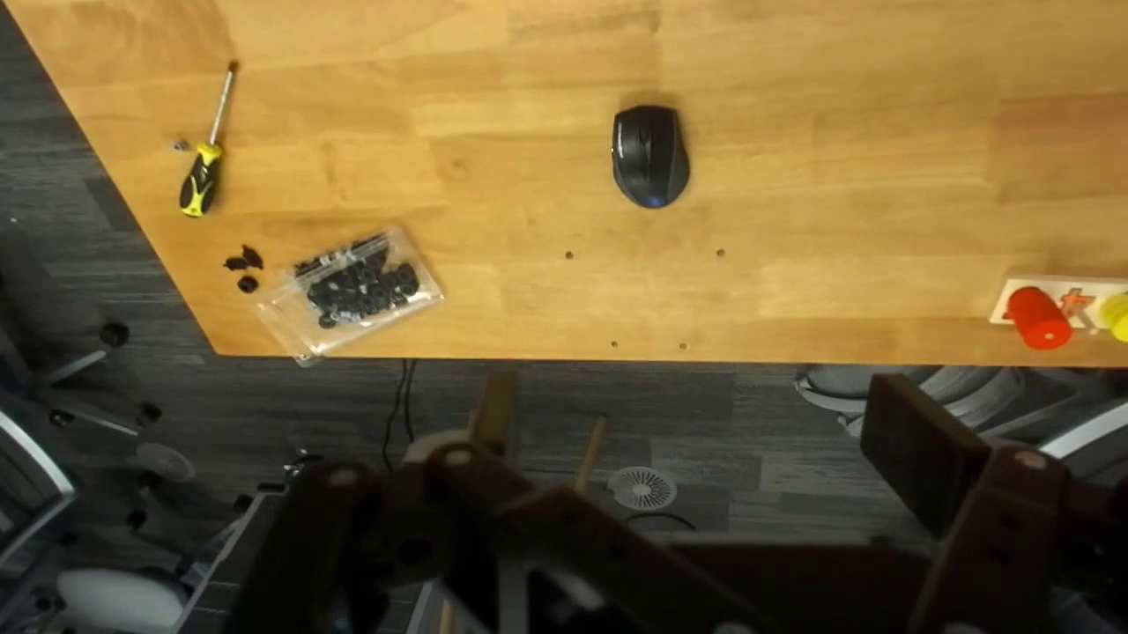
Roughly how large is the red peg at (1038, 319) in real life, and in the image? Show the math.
Physical span ≈ 6.3 cm
Edge pixels: (1019, 290), (1057, 347)
Apparent span = √((1057 − 1019)² + (347 − 290)²) = 69 px
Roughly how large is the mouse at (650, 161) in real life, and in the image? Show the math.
Physical span ≈ 9.8 cm
Edge pixels: (648, 106), (653, 208)
Apparent span = √((653 − 648)² + (208 − 106)²) = 102 px
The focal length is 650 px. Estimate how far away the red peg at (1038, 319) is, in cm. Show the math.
Distance = focal length × physical span ÷ apparent span = 650 × 6.3 ÷ 69 = 59.3 cm
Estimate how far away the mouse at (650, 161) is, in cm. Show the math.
Distance = focal length × physical span ÷ apparent span = 650 × 9.8 ÷ 102 = 62.5 cm
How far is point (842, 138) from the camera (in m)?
0.577
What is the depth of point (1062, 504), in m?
0.101
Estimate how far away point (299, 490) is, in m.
0.104
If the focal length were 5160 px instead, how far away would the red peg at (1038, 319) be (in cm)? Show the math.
Distance = focal length × physical span ÷ apparent span = 5160 × 6.3 ÷ 69 = 471.1 cm
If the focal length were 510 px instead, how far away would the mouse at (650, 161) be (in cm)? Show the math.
Distance = focal length × physical span ÷ apparent span = 510 × 9.8 ÷ 102 = 49.0 cm
